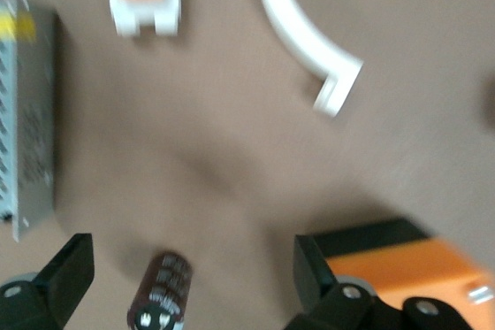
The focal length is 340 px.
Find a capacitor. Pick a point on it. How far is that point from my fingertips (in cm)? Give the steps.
Where the fingertips would meet: pixel (193, 254), depth ≈ 16.4 cm
Capacitor: pixel (163, 296), depth ≈ 17.6 cm
Forward = object depth - fingertip depth = 17.6 - 16.4 = 1.2 cm
Right of the fingertips ≈ -1.6 cm
Down from the fingertips ≈ 2.6 cm
Distance = sqrt(forward^2 + right^2 + down^2) = sqrt(1.2^2 + (-1.6)^2 + 2.6^2) = 3.3 cm
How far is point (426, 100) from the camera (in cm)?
19.6
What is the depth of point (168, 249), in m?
0.22
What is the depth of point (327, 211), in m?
0.21
